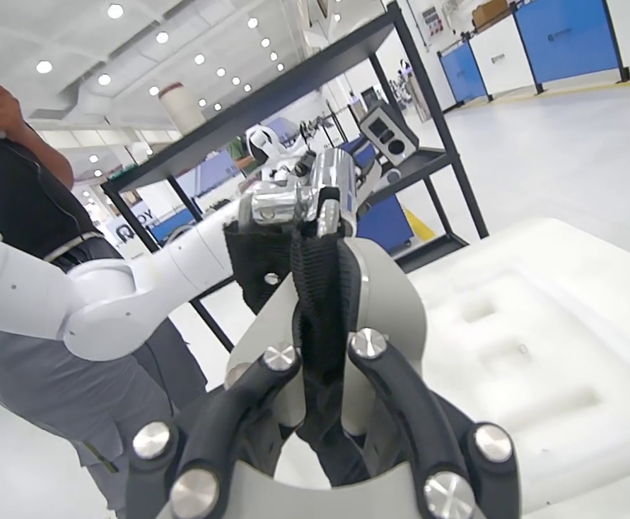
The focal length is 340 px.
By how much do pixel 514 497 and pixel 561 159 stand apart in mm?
2750

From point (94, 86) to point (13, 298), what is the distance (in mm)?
6028

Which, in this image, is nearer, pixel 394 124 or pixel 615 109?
pixel 394 124

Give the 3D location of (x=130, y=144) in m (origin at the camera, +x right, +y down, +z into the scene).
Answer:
(-2.999, -1.872, 5.635)

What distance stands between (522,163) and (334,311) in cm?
291.2

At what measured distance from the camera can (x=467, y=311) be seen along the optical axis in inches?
18.39

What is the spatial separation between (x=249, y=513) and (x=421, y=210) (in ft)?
8.422

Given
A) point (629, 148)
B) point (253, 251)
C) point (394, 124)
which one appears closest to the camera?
point (253, 251)

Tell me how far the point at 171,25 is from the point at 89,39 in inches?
46.96

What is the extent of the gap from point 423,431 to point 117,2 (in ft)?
18.822

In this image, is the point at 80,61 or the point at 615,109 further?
the point at 80,61

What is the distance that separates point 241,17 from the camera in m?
5.662

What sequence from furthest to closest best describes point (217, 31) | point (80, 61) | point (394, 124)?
point (217, 31) → point (80, 61) → point (394, 124)

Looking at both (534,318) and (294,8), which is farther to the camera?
(294,8)

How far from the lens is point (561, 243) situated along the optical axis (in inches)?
20.68

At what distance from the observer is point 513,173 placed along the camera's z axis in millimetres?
2372

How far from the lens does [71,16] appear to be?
3917 mm

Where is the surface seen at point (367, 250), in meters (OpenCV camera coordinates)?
(0.016, -0.003, 0.108)

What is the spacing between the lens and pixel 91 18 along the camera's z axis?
4.133 metres

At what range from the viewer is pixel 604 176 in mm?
1708

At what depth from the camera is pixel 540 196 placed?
1.905 m

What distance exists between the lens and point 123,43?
481.2 centimetres

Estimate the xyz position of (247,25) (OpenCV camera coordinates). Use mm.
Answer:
(-1165, -3969, 5725)
